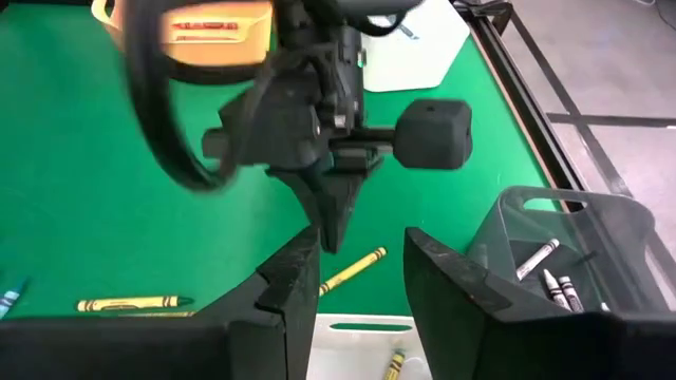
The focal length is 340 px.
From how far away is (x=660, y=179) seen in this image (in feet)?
5.01

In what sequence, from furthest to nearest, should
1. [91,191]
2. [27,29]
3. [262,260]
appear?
[27,29] → [91,191] → [262,260]

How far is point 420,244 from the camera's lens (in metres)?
0.09

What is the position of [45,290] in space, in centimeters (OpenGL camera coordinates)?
(-24.3, -8.7, -28.6)

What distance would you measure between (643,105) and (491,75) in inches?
77.21

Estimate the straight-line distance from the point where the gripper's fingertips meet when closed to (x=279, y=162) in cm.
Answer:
8.4

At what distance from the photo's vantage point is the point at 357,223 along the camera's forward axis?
34.7cm

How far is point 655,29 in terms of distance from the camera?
2.29 metres

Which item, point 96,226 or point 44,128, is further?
point 44,128

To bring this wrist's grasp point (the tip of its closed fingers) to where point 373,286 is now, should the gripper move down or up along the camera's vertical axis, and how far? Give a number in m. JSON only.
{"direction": "down", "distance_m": 0.072}

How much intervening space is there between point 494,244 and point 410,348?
0.11m

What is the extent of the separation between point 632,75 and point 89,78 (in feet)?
8.55

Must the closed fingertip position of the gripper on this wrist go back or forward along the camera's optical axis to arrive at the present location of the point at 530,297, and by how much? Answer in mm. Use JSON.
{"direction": "back", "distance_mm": 44}

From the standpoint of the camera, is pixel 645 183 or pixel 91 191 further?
pixel 645 183

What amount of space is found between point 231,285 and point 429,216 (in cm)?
20.6

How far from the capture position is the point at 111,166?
14.21 inches

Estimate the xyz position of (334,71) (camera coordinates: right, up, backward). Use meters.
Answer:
(0.000, 0.066, -0.195)

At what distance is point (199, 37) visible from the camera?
0.49 meters

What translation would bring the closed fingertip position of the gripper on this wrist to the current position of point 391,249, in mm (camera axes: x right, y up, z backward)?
(45, -42, -226)

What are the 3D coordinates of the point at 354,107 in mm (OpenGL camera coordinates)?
(12, 51, -216)

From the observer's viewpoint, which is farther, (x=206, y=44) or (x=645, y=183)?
(x=645, y=183)

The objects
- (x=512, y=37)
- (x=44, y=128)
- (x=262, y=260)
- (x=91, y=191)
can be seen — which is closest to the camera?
(x=262, y=260)

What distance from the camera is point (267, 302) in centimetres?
6.2

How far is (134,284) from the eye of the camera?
29.5 centimetres

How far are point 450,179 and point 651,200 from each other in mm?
1626

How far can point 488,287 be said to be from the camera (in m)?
0.07

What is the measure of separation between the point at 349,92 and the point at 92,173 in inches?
11.93
